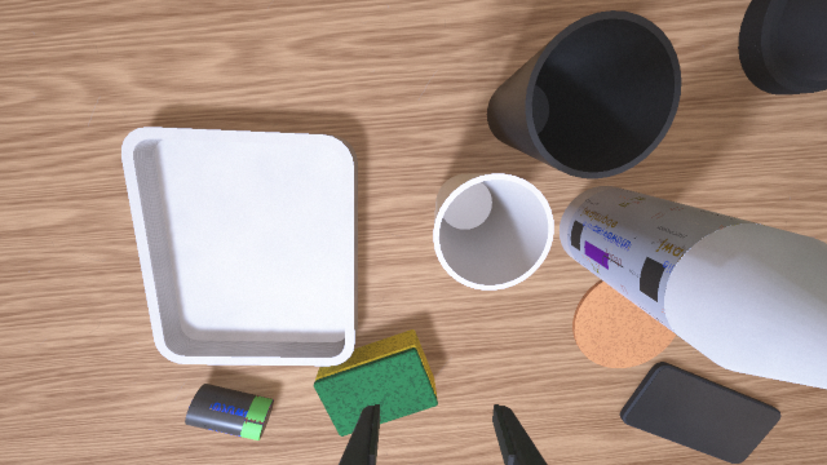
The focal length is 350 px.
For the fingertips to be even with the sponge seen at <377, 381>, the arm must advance 5.8 in.
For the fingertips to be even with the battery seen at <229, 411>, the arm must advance 5.9 in.
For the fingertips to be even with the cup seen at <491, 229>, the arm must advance 6.4 in.
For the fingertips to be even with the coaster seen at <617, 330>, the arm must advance 7.2 in.
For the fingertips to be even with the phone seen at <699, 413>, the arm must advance 7.1 in.
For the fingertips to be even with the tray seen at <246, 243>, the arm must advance 7.0 in.
